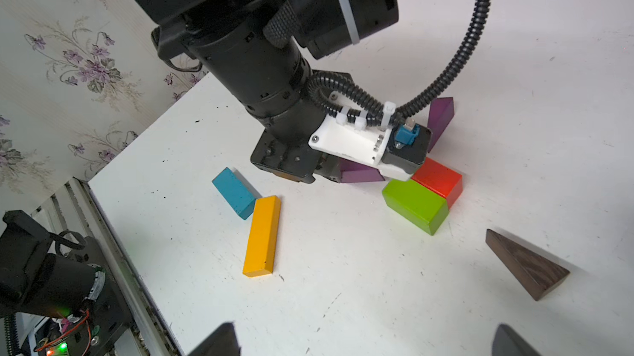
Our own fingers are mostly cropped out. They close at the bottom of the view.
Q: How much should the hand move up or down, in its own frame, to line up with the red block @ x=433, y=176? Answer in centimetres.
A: down: 4.3
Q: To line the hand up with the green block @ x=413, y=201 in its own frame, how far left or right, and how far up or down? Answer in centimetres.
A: right: 5.4, down: 6.1
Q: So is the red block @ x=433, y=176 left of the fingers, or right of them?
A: right
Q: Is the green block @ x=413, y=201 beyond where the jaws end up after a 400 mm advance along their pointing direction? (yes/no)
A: no
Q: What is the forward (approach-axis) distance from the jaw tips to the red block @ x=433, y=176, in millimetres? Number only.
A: 202
